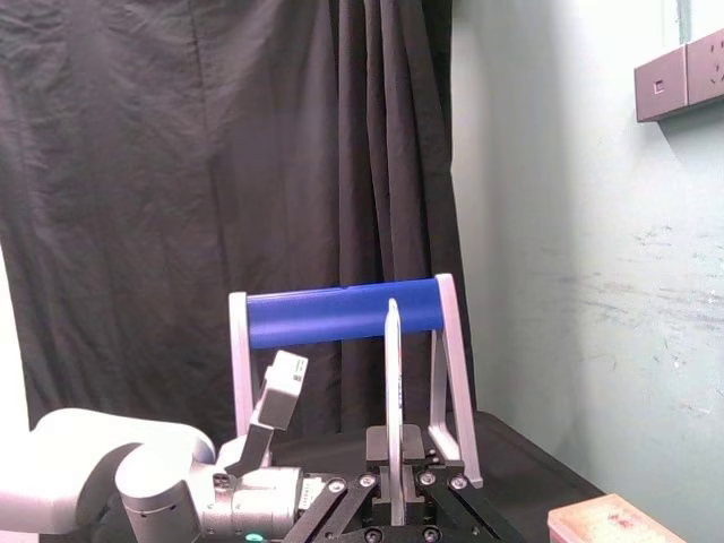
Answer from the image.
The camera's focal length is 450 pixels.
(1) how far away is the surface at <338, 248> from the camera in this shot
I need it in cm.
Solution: Close to 117.2 centimetres.
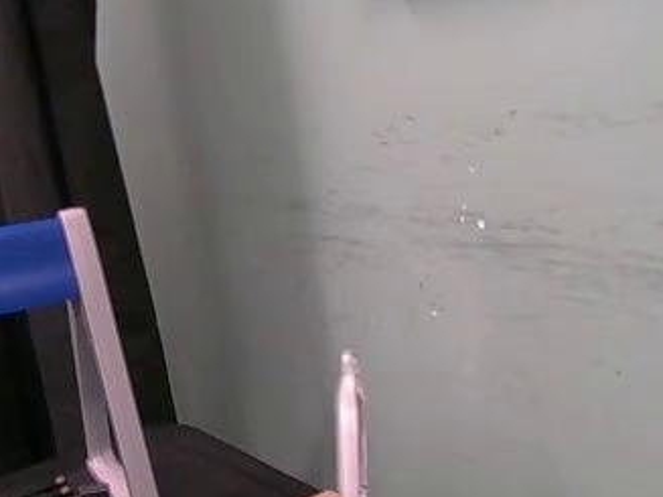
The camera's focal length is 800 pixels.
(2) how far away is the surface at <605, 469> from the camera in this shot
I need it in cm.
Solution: Close to 78.9 centimetres.
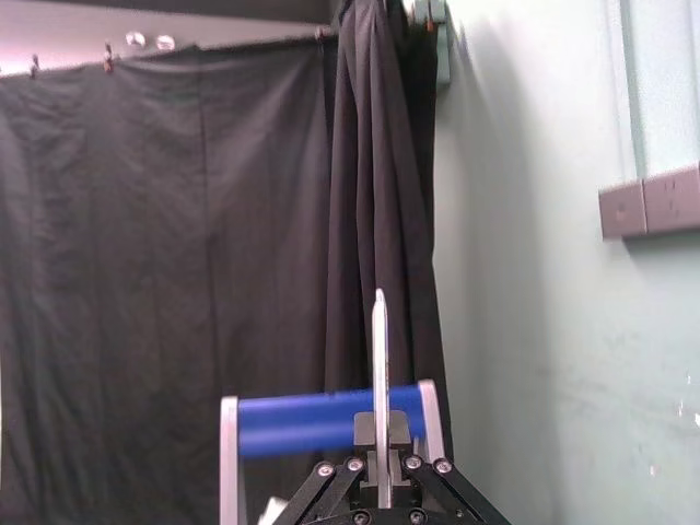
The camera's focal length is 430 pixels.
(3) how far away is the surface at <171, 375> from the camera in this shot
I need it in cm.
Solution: Close to 125.6 centimetres.
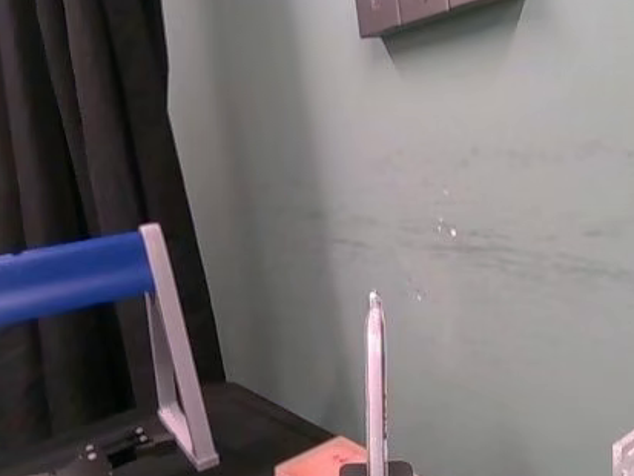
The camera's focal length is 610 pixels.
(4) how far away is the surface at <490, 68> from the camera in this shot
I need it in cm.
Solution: Close to 76.1 centimetres.
